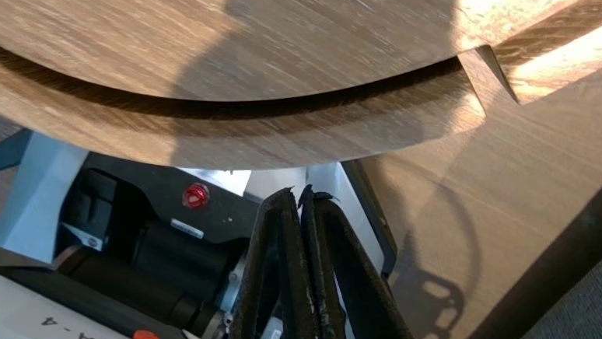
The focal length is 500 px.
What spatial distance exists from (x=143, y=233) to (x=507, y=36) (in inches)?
22.23

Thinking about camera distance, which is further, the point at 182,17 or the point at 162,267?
the point at 162,267

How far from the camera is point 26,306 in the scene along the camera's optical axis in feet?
1.188

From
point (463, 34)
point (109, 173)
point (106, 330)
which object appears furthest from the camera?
point (109, 173)

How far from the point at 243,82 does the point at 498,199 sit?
0.674 m

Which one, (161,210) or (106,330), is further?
(161,210)

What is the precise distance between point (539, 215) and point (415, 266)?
0.191m

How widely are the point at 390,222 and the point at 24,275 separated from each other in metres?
0.553

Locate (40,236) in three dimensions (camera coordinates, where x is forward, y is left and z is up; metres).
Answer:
(0.639, 0.356, -0.091)

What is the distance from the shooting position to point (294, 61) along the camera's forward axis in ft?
0.505

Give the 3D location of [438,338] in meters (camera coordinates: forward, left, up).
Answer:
(0.842, -0.227, -0.283)

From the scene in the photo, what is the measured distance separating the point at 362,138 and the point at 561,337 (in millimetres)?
594

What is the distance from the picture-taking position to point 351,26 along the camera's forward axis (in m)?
0.147

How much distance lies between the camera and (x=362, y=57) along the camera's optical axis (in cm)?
14.9

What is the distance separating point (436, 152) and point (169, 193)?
0.393 meters

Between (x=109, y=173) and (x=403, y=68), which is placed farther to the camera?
(x=109, y=173)

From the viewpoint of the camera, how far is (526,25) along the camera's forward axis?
13.9 cm

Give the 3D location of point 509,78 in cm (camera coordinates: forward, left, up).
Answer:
(14.2, -5.5, 2.4)

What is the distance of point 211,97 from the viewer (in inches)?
6.48

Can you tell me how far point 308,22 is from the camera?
0.488 feet

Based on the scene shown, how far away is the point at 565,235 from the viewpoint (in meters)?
0.750

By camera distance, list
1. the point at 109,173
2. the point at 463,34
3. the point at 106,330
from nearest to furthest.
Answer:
the point at 463,34 < the point at 106,330 < the point at 109,173

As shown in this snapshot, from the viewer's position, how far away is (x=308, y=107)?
163mm
